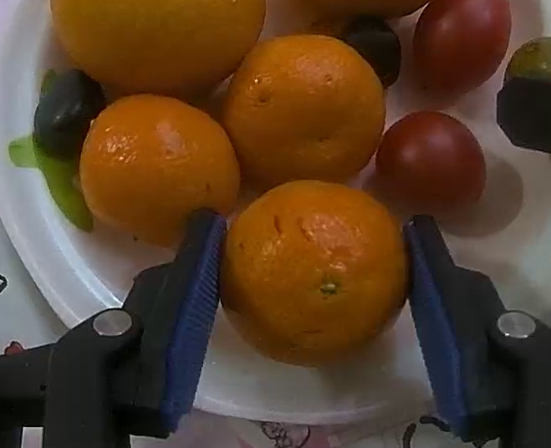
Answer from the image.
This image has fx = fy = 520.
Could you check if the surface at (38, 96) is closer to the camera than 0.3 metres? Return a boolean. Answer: true
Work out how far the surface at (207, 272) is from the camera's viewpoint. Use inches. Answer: Close to 4.1 inches.
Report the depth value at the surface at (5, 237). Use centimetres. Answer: Depth: 14.2 centimetres.
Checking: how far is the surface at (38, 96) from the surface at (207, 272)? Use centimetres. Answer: 8.5 centimetres
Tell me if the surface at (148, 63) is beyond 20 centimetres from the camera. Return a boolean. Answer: false
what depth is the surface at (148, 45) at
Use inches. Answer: 4.8 inches from the camera.
